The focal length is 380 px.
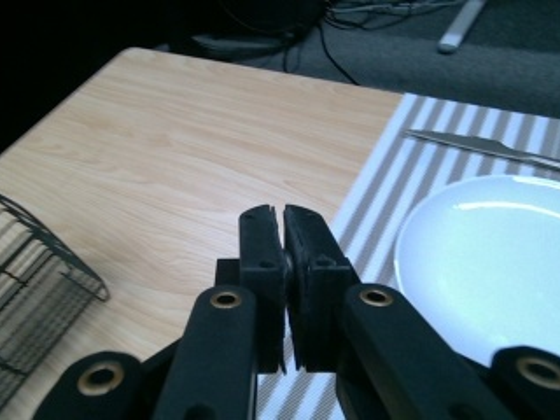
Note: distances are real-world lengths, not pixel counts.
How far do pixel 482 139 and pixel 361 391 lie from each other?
1.376 ft

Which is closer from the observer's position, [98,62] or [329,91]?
[329,91]

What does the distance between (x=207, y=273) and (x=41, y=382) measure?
0.580 ft

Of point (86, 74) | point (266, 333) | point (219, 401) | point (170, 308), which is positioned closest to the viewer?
point (219, 401)

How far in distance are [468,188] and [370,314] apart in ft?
1.136

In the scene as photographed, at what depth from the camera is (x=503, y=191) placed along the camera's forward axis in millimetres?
371

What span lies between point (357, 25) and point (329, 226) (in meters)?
1.711

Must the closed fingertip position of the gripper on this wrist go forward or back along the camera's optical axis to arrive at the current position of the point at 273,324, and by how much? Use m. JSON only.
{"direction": "back", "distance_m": 0.033}

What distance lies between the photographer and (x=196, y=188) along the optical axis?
0.439 m

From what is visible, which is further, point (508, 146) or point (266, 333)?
point (508, 146)

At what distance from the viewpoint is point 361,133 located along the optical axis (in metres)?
0.457

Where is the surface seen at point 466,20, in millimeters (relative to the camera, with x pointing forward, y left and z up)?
(1679, -783, 805)

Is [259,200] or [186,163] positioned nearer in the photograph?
[259,200]

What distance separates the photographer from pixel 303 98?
1.676ft

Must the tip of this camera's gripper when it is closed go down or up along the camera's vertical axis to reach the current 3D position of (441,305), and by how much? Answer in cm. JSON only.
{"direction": "down", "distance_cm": 6.9}

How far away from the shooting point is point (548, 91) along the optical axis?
1.386 m

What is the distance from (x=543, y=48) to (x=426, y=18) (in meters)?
0.487

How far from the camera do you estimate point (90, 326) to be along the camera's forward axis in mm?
348

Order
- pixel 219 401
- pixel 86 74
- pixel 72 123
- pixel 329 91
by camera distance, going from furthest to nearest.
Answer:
pixel 86 74 → pixel 72 123 → pixel 329 91 → pixel 219 401

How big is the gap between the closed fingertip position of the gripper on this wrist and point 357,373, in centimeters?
4.8

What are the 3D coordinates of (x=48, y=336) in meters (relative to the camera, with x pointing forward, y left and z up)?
(0.346, 0.224, -0.123)

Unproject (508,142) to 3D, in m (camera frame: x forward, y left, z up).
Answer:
(0.421, -0.238, 0.071)

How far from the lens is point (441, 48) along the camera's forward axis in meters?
1.598

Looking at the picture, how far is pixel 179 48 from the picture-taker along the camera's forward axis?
1681mm

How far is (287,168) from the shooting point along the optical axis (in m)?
0.438

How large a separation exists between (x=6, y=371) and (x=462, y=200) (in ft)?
1.490

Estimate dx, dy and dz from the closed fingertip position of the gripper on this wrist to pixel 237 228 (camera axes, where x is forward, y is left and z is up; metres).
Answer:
(0.285, 0.044, -0.011)
